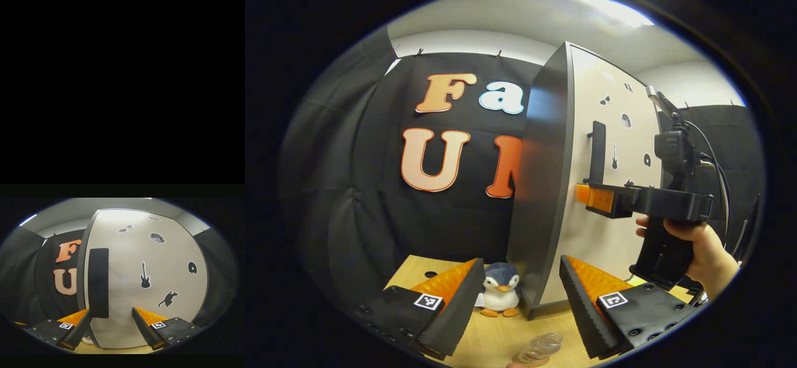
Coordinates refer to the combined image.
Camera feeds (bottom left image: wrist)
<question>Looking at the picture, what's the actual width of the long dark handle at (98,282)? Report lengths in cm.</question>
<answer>My estimate is 3.1 cm.</answer>
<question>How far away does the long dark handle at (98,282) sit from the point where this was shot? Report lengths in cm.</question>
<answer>Depth: 11.9 cm.</answer>
